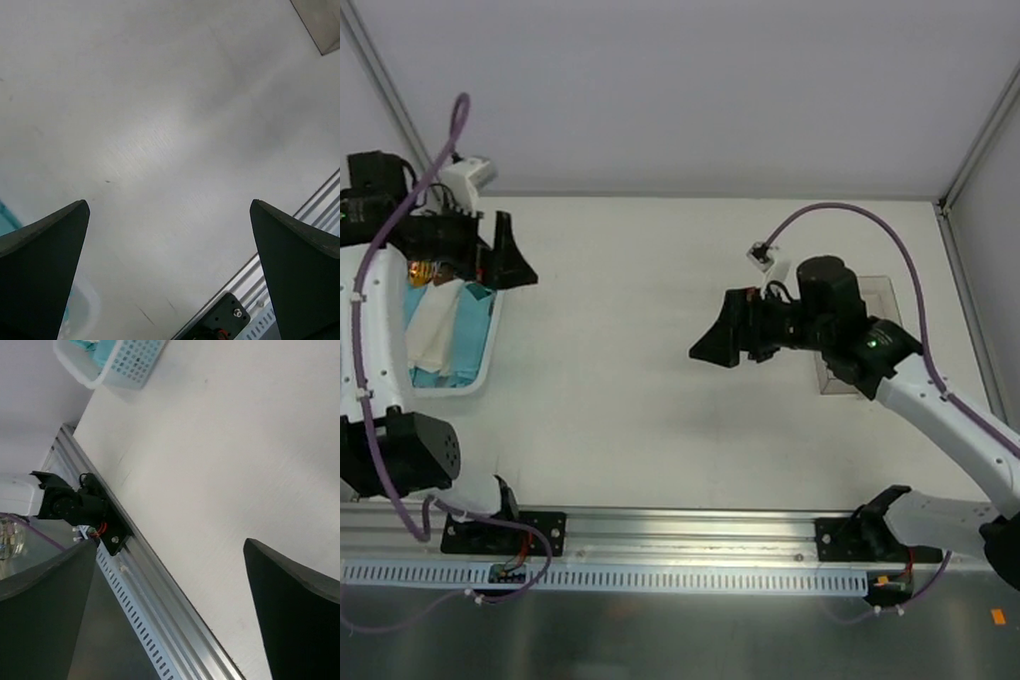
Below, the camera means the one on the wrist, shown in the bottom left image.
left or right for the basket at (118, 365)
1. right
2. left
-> 2.
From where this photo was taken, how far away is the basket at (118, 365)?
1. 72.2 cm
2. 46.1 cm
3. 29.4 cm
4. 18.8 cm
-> 2.
